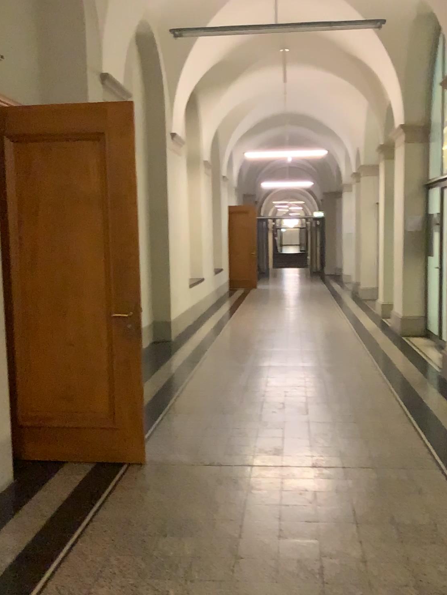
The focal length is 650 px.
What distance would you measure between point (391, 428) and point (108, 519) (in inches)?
91.2

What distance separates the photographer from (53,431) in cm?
441

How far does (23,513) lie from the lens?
3580 mm

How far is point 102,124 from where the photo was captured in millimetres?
4143

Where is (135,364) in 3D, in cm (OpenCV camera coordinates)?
(-58, 44, 429)

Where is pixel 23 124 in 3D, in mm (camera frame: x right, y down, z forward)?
(-1306, -1129, 4262)

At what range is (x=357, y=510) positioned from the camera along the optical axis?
3.51 meters

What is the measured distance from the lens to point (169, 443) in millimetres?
4714

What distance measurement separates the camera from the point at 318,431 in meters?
4.84

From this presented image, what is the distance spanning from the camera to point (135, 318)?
4.29 meters

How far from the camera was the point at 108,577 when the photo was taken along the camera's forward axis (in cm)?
290

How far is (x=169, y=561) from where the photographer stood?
301 centimetres

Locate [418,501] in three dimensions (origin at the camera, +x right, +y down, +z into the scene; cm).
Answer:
(110, 115, 362)

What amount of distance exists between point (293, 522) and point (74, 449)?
5.60 ft
